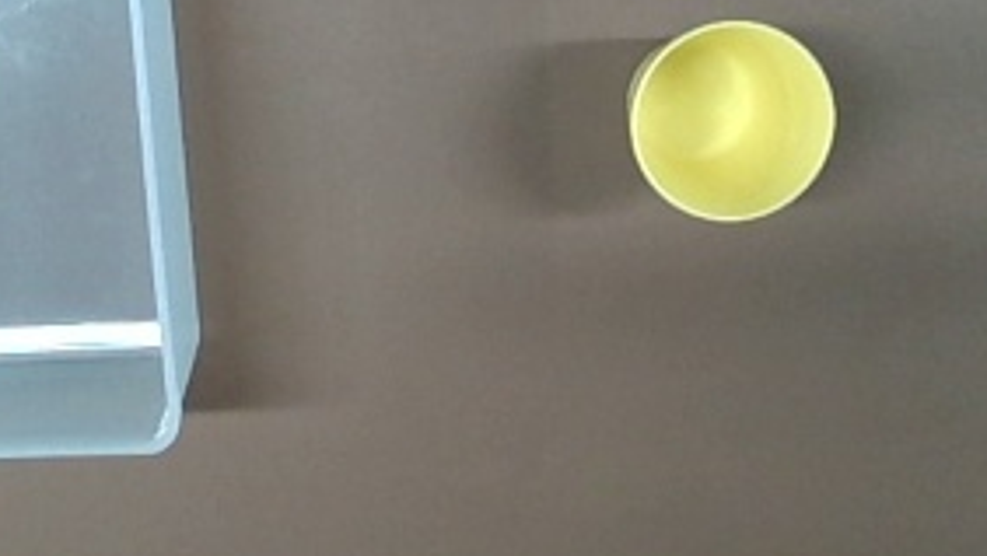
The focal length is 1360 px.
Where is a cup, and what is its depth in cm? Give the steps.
Location: (733, 106)
Endpoints: (733, 22), (733, 222)
Span in pixels = 222 - 22 = 200 px
Real span ≈ 8.8 cm
Depth = focal length × real span / span in pixels = 1360 × 8.8 / 200 = 59.8 cm
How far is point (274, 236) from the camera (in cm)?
61.8
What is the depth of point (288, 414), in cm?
63.0
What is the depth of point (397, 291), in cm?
61.9
